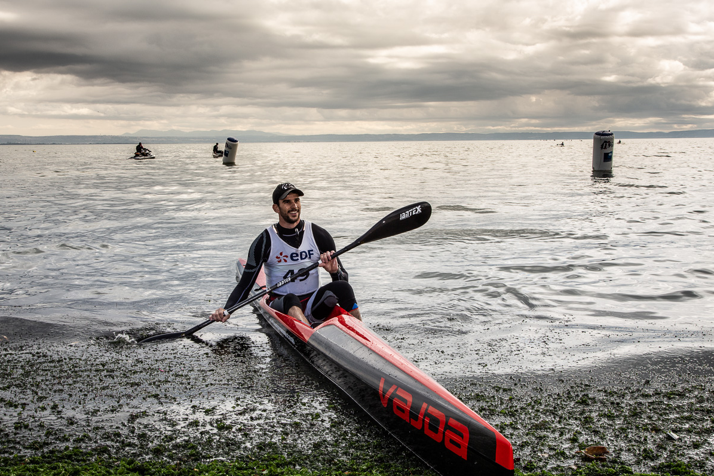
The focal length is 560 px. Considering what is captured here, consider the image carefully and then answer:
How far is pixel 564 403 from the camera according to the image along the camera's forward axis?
14.6ft

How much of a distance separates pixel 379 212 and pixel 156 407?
14089 mm

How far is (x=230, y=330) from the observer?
6819mm

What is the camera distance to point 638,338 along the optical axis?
609 cm

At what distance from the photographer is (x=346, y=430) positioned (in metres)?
3.96

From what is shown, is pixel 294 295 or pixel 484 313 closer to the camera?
pixel 294 295

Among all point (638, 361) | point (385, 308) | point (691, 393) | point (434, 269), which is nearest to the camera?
point (691, 393)

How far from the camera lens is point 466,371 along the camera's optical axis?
5.27m

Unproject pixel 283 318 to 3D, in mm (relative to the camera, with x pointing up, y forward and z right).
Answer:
(-895, 6126, -816)

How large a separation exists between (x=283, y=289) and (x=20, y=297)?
4471 mm

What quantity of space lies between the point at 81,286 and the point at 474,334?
6.31 meters

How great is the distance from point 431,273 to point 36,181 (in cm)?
2922

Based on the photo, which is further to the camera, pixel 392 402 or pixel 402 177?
pixel 402 177

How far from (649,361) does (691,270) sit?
15.6ft

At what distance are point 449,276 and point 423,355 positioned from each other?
377cm

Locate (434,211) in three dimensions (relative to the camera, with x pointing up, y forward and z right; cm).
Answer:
(87, 1827, 250)

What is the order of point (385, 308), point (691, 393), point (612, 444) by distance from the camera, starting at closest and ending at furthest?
point (612, 444) < point (691, 393) < point (385, 308)

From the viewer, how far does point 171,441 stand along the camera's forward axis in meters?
3.75

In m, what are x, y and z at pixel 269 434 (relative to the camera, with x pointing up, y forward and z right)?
(-1.39, 3.90, -0.62)

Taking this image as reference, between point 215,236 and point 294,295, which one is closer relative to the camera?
point 294,295

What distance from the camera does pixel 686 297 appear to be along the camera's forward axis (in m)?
7.73

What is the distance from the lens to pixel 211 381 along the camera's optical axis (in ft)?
16.5

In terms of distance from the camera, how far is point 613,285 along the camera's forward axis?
8.45 metres
